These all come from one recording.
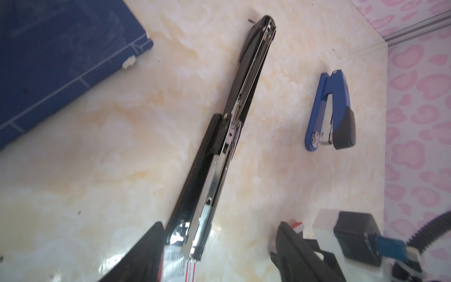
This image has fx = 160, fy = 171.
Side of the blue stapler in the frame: right.
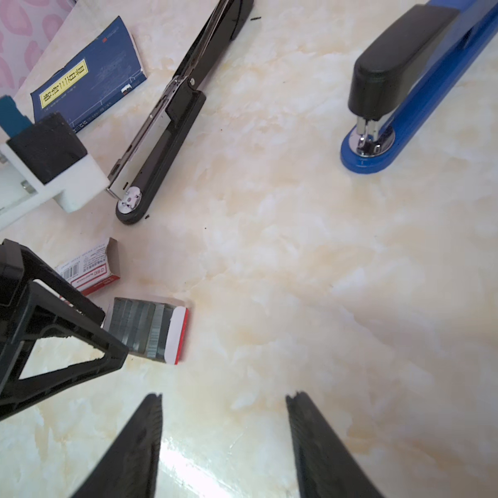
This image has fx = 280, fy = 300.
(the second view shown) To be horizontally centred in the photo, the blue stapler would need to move left.
